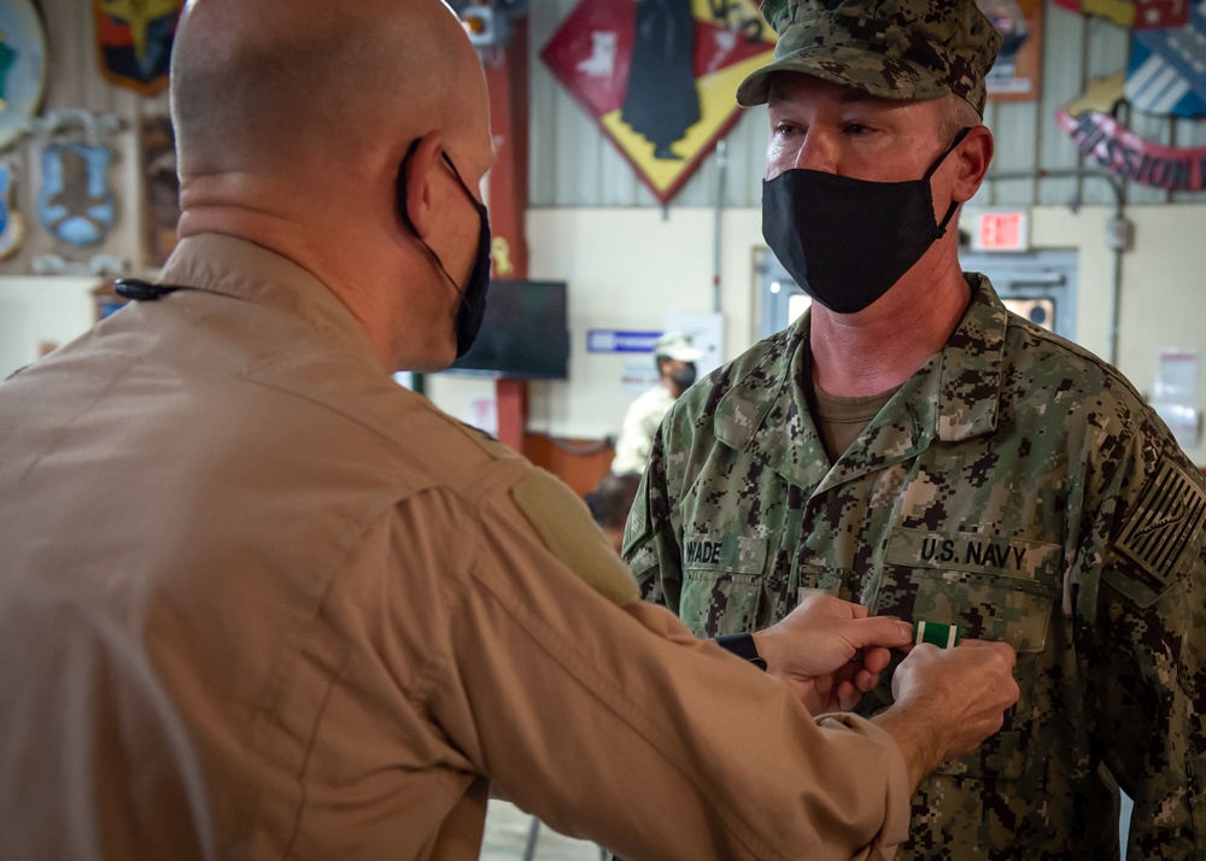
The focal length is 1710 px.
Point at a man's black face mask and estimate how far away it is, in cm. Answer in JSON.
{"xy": [480, 262], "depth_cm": 104.6}
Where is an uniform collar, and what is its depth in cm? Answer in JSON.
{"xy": [897, 427], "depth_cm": 125.4}
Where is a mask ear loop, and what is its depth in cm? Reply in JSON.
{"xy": [407, 215], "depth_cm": 98.0}
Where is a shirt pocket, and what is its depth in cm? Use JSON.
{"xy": [983, 620], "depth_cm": 119.5}
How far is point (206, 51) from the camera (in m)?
0.97
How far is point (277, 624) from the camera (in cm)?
87.1
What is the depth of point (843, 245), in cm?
129.3
